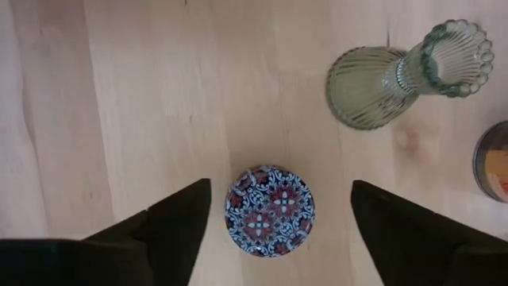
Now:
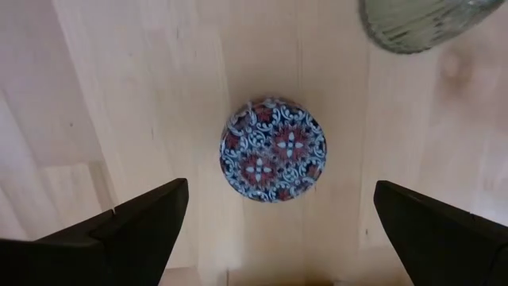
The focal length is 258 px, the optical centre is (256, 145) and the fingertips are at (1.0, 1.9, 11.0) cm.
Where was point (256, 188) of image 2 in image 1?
[257, 243]
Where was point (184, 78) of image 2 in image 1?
[194, 152]
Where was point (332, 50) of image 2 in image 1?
[311, 128]
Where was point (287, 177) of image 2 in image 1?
[283, 231]
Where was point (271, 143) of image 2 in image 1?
[268, 201]
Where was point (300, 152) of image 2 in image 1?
[293, 208]
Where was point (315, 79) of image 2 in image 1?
[300, 151]
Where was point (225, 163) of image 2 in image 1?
[230, 220]
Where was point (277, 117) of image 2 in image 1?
[272, 179]
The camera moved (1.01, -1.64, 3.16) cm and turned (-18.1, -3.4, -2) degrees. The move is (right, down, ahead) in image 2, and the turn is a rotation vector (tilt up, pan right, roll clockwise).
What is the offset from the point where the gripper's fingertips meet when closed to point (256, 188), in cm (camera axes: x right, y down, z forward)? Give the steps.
Same point in image 1: (257, 243)
Lens distortion: small
Without the rotation = (257, 243) rotated by (18.1, 3.4, 2) degrees = (270, 157)
Parallax in y = 157 - 188 = -31 px
Pixels from centre = 157 - 145 = 12 px
Depth = (focal length * move down - pixels from centre * move ahead) / parallax = (258 * (-1.64) - 12 * 3.16) / (-31) = (-423.12 - 37.92) / (-31) = -461.04 / (-31) = 14.9 cm
Right of the camera = (x - centre x) * depth / focal length = (256 - 256) * 14.9 / 258 = 0.0 cm
Down from the camera = (y - centre y) * depth / focal length = (188 - 145) * 14.9 / 258 = 2.5 cm
From the fingertips = (right, down, depth) - fingertips = (0.0, 2.5, 14.9) - (1.0, 1.9, 11.0) = (-1.0, 0.6, 3.9) cm
If I closed now, would that point be between the fingertips? no
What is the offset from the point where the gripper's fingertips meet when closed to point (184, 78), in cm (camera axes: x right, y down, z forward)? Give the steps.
Same point in image 1: (194, 152)
Lens distortion: small
Without the rotation = (194, 152) rotated by (18.1, 3.4, 2) degrees = (209, 67)
Parallax in x = 209 - 184 = 25 px
Pixels from centre = 209 - 256 = -47 px
Depth = (focal length * move right - pixels from centre * move ahead) / parallax = (258 * 1.01 - (-47) * 3.16) / 25 = (260.58 - (-148.52)) / 25 = 409.1 / 25 = 16.4 cm
Right of the camera = (x - centre x) * depth / focal length = (184 - 256) * 16.4 / 258 = -4.6 cm
Down from the camera = (y - centre y) * depth / focal length = (78 - 145) * 16.4 / 258 = -4.3 cm
From the fingertips = (right, down, depth) - fingertips = (-4.6, -4.3, 16.4) - (1.0, 1.9, 11.0) = (-5.6, -6.2, 5.4) cm
If I closed now, would that point be between the fingertips? no
